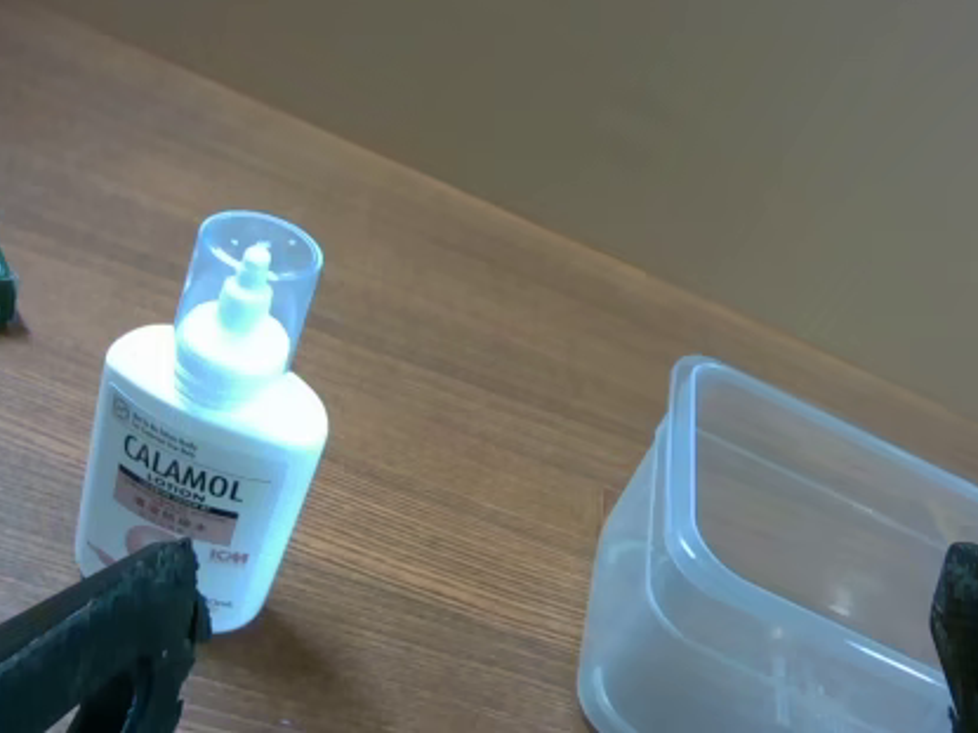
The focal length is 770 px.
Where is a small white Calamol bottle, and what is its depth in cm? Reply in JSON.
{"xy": [210, 425], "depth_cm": 19.4}
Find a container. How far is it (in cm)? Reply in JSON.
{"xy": [783, 529], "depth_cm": 36.7}
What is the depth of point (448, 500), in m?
0.337
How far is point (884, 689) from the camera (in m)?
0.233
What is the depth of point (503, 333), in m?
0.468
